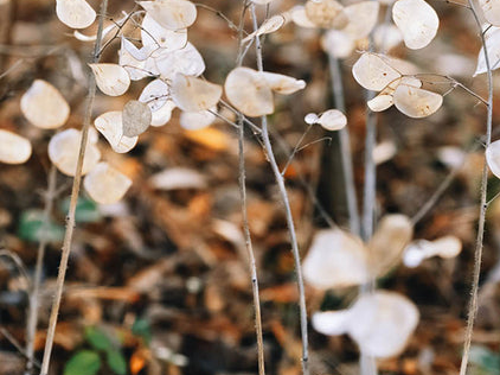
More than 2 cm wide: is that true of the white seed pod at (382, 323)?
yes
How far is the green leaf at (39, 227) away from the white seed pod at (382, 323) (cm)?
It comes to 56.3 cm.
What gripper opening do I need for the green leaf at (39, 227) (cm)?
Approximately 2.9 cm.
